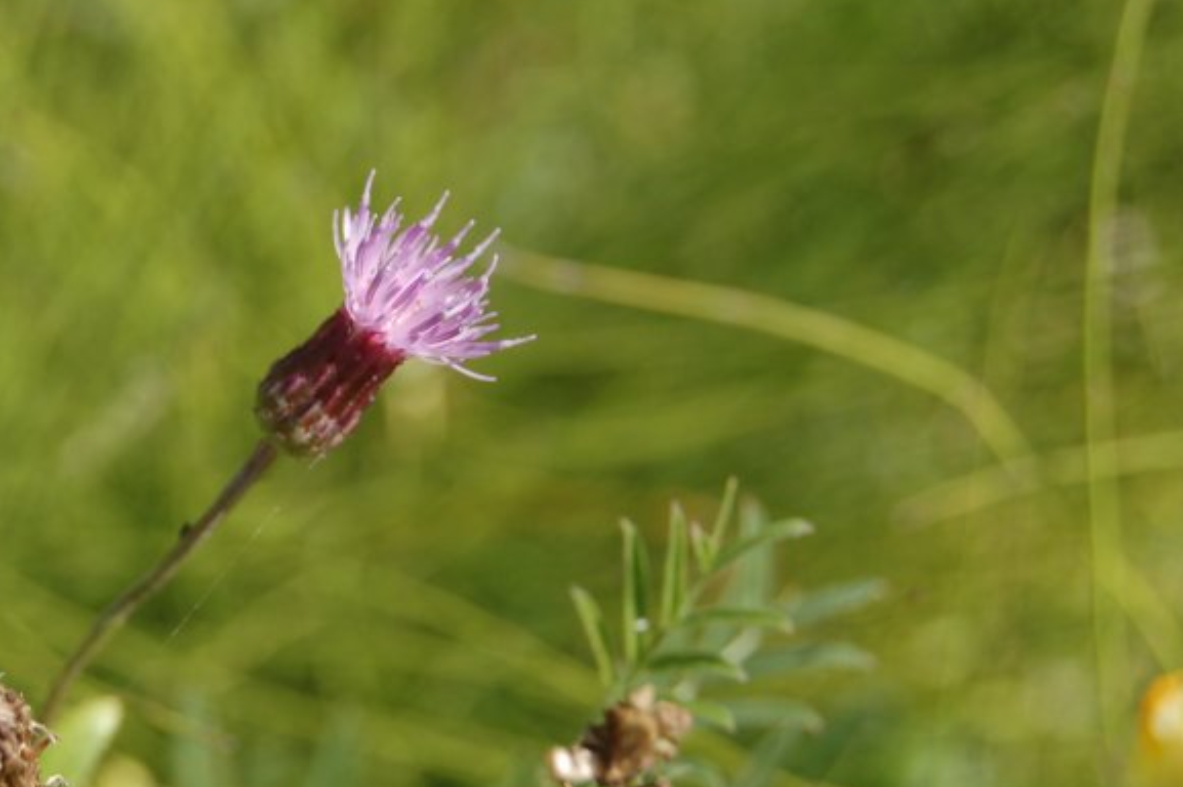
**Question:** I need the actual distance from the flower stem at (158, 574) to the thistle flower at (382, 324), not the on-screen one.
1) 3 in
2) 2 in
3) 1 in
4) 6 in
**Answer:** 3

**Question:** What is the depth value of the green leaf at (634, 597)?
1) 9 in
2) 3 in
3) 15 in
4) 6 in
**Answer:** 1

**Question:** Estimate the camera's range to the thistle flower at (382, 324).
1) 9 in
2) 14 in
**Answer:** 1

**Question:** The flower stem at (158, 574) closer than 5 in to the lens?
1) No
2) Yes
**Answer:** 1

**Question:** Range to point (433, 316)?
1) 4 in
2) 9 in
**Answer:** 2

